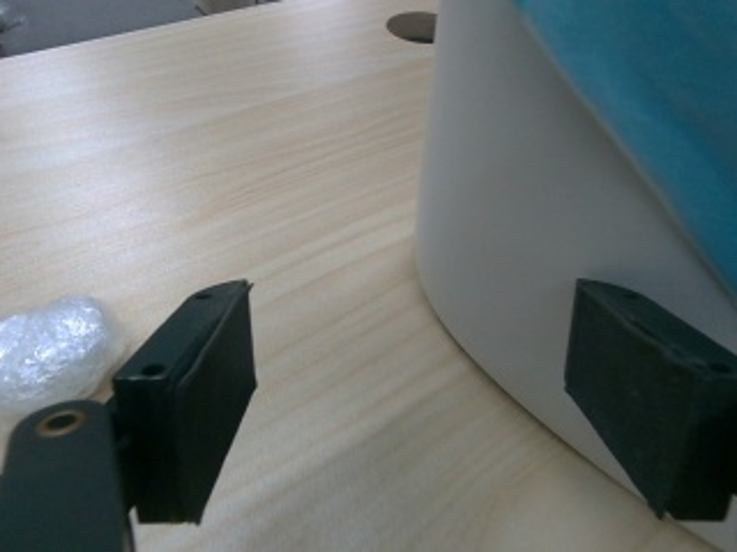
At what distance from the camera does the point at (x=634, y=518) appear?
5.3 inches.
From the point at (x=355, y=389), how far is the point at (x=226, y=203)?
3.9 inches.
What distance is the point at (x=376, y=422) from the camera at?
5.9 inches.
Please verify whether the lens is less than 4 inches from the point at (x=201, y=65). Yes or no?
No.
